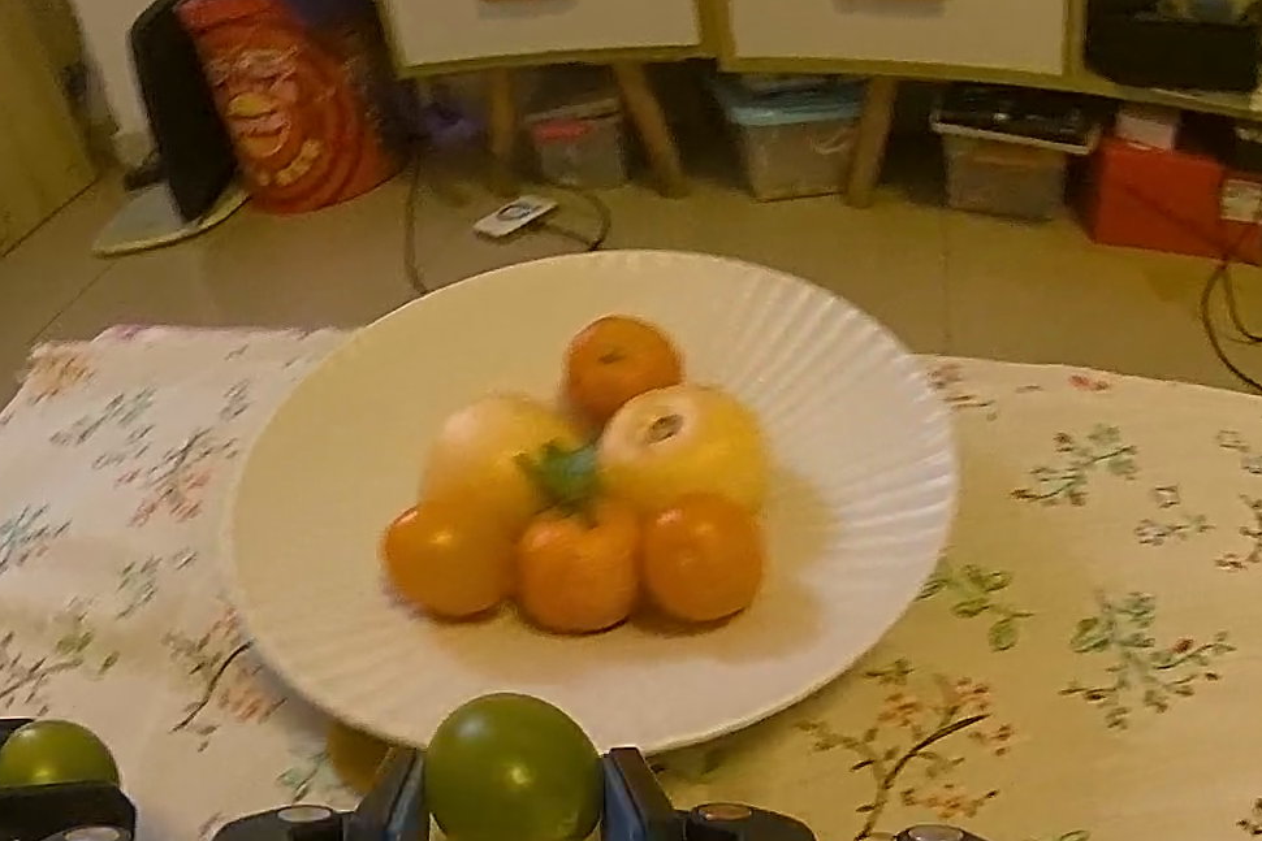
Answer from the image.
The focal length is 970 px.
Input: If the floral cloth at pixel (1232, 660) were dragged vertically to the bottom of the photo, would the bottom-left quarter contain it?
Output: no
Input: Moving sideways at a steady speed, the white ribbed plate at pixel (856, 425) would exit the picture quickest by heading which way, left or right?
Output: right
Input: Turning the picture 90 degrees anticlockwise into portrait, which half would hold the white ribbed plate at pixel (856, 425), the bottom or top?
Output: top
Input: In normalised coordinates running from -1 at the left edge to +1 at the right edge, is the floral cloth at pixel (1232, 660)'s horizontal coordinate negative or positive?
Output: positive
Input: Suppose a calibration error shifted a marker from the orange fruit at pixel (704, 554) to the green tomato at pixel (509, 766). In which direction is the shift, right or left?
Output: left
